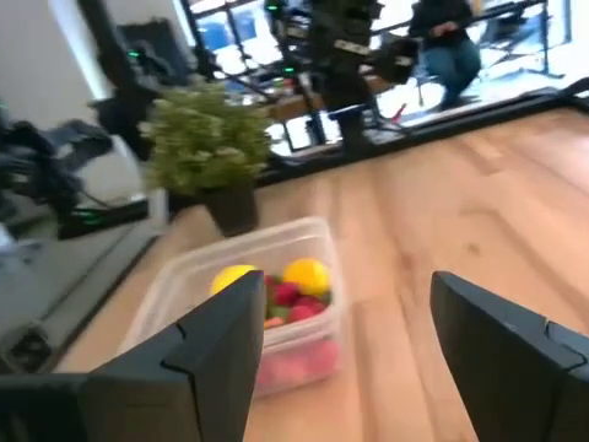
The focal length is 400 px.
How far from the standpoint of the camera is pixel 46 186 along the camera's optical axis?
0.84m

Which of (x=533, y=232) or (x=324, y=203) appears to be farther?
(x=324, y=203)

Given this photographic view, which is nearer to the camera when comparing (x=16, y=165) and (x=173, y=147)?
(x=173, y=147)

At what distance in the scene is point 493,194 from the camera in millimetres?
469

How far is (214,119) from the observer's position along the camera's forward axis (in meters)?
0.51

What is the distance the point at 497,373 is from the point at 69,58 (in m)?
4.00

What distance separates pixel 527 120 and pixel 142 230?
0.71 m

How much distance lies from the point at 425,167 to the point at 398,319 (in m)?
0.35

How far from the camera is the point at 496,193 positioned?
1.542ft

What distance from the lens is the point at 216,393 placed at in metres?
0.07

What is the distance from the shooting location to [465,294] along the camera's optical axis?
87 millimetres

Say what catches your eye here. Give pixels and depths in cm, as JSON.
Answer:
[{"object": "person", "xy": [446, 44], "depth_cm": 287.8}]

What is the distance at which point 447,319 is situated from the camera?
95mm

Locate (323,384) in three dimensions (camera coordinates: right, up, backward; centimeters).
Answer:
(2.2, -12.2, -29.7)

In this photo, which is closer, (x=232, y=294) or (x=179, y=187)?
(x=232, y=294)

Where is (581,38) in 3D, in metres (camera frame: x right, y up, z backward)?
(2.799, 1.782, -3.683)

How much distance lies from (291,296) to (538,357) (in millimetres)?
299

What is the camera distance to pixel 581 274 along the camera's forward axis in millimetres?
310
